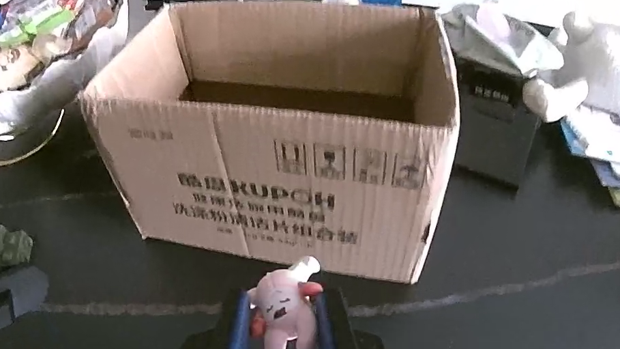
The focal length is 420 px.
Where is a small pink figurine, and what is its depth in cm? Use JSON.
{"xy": [284, 315], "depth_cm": 12.4}
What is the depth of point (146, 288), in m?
0.319
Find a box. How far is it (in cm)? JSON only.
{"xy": [276, 131], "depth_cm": 21.9}
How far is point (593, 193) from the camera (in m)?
0.336
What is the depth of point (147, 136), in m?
0.249
